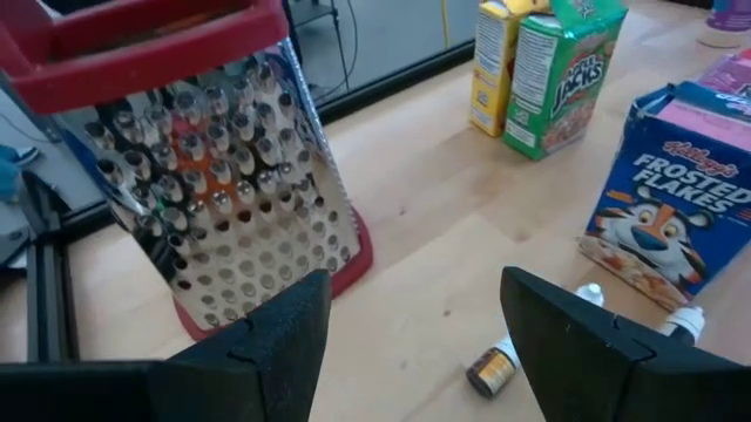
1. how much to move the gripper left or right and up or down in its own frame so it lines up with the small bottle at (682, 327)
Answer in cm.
16.6 centimetres to the right, then 8.1 centimetres down
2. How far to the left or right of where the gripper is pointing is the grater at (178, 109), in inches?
3.8 inches to the left
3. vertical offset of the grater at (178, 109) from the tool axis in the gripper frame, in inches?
1.7 inches up
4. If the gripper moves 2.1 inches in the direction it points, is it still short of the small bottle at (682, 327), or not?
Yes
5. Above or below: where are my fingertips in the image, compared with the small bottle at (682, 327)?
Above
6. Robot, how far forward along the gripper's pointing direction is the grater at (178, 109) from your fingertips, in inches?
Approx. 2.9 inches
